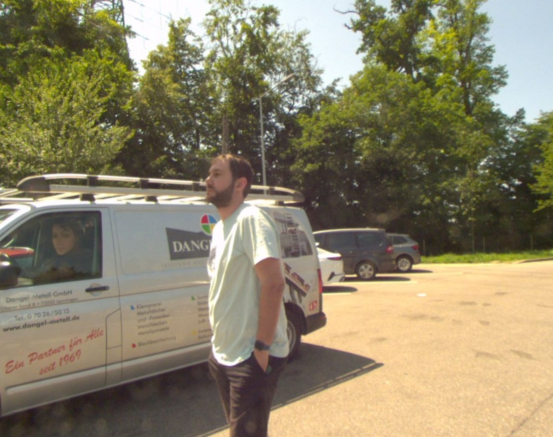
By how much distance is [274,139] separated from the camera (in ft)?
99.9

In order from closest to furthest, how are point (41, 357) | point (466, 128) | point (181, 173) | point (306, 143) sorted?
point (41, 357) < point (181, 173) < point (306, 143) < point (466, 128)

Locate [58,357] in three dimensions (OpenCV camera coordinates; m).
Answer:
(-1.68, 1.07, 3.39)

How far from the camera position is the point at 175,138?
86.3ft

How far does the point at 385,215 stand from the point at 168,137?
14.2 m

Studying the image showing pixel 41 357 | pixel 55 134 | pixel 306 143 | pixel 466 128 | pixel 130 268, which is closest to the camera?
pixel 41 357

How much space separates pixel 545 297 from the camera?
36.5 ft

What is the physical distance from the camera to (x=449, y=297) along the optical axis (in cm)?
1140

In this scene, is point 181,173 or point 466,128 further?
point 466,128

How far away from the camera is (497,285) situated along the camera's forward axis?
13.7 meters

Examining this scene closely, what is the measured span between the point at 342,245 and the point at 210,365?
42.6 feet

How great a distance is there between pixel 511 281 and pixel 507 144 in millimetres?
26317

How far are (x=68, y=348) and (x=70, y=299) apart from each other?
21.0 inches

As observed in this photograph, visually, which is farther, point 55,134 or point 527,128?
point 527,128

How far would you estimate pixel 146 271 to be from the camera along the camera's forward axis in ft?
13.4

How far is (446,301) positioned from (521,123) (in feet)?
116

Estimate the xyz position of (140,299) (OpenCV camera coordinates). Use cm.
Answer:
(-120, 71, 392)

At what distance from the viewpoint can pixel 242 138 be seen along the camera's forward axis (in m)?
29.3

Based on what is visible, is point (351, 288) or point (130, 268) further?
point (351, 288)

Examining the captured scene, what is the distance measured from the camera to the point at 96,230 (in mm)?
3875

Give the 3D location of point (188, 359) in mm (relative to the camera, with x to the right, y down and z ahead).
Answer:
(-402, 639, 2009)

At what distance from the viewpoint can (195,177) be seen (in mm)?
25009

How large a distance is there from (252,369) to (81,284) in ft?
8.28
